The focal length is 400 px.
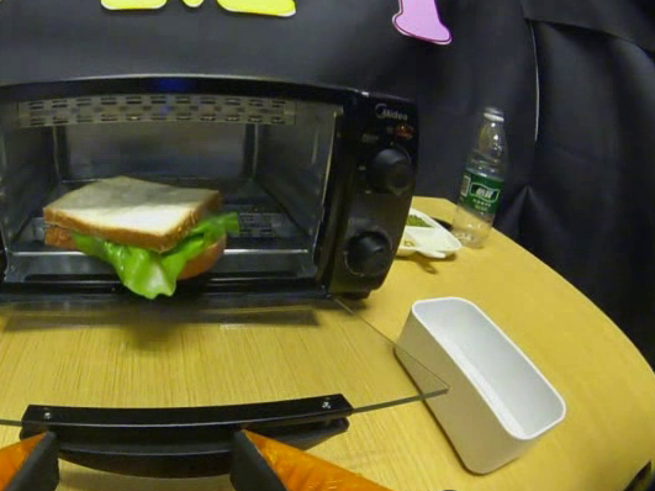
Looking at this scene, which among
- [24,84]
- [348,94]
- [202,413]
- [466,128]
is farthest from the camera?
[466,128]

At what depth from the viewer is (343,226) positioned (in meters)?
0.29

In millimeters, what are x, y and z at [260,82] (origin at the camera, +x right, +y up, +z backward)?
(-31, 110, -217)

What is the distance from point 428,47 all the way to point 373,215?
62.1 centimetres

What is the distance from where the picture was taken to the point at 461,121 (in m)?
0.78

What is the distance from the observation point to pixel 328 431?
0.15 meters

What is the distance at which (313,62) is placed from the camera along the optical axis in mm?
614

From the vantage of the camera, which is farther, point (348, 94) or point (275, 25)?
point (275, 25)

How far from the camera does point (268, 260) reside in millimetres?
294

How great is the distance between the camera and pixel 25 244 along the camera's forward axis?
0.22 m

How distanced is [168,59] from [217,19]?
0.12m

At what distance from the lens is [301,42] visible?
1.950ft

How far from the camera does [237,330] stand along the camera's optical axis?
27.3cm

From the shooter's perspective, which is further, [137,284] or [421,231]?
[421,231]

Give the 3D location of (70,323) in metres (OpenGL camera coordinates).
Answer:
(-0.178, -0.064, -0.230)

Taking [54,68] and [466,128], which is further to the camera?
[466,128]

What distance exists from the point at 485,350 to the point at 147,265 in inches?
9.38

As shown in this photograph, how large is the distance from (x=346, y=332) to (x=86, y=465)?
21.6 cm

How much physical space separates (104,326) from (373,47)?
0.68 meters

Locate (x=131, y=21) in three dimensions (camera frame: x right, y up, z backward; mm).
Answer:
(-251, 406, -466)

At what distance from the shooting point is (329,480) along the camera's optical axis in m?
0.10

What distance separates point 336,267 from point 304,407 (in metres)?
0.16

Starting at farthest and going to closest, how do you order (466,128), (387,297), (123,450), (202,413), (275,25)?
(466,128) → (275,25) → (387,297) → (202,413) → (123,450)
